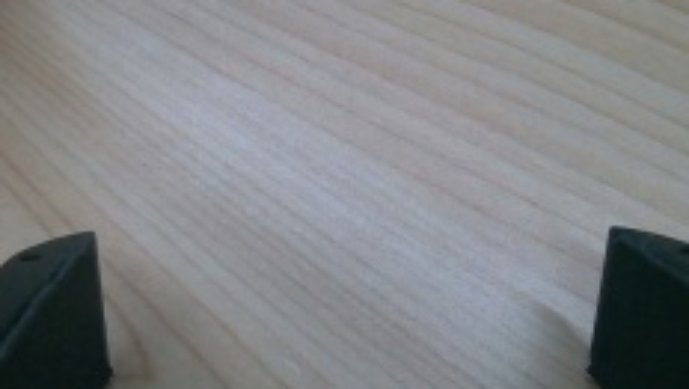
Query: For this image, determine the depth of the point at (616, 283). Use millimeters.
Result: 87
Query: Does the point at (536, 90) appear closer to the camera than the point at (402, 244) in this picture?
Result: no
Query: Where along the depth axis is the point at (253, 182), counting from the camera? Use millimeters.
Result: 119
